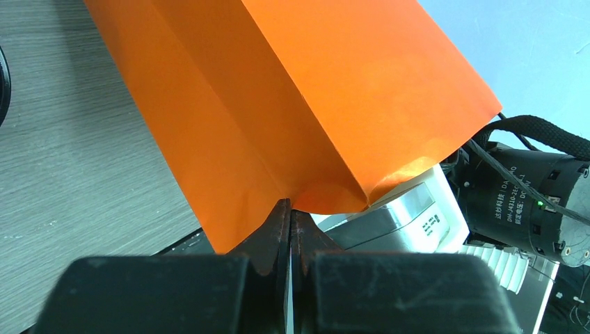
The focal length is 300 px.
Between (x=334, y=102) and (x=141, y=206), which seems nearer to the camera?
(x=334, y=102)

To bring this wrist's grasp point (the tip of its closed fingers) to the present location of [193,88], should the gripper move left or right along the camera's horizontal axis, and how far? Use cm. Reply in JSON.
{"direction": "left", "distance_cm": 5.2}

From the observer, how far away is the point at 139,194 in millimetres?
304

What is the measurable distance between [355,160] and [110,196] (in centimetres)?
25.9

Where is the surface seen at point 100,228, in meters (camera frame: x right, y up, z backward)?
(-0.184, -0.057, -0.283)

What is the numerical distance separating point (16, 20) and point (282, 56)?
0.215 m

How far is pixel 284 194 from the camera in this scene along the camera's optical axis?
14.4 cm

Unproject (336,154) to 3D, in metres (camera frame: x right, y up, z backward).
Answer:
(0.016, 0.006, -0.119)

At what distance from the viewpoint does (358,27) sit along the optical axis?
0.475 ft

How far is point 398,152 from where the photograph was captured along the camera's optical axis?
128 mm

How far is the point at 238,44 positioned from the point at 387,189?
0.291 ft

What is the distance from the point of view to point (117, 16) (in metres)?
0.187

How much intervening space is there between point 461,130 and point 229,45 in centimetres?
11.8

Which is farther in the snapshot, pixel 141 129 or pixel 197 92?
pixel 141 129

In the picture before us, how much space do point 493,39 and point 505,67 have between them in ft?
0.218

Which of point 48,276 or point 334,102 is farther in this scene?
point 48,276

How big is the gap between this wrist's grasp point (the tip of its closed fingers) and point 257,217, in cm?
2.0

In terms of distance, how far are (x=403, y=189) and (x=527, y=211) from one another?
7.8cm

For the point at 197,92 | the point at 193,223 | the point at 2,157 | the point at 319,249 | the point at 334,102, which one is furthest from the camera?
the point at 193,223

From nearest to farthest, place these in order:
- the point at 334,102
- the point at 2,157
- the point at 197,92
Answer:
the point at 334,102 < the point at 197,92 < the point at 2,157

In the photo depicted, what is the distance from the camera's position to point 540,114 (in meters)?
0.639

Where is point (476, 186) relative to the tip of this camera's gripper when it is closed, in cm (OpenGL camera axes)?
(11.2, 0.7, -3.0)

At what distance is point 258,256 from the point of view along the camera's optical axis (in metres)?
0.077

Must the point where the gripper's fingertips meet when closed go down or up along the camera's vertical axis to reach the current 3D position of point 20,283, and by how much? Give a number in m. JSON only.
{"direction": "down", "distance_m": 0.077}

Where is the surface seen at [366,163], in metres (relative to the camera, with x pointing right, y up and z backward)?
(0.028, 0.002, -0.120)

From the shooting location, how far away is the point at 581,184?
14.0 cm

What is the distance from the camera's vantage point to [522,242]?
0.160 meters
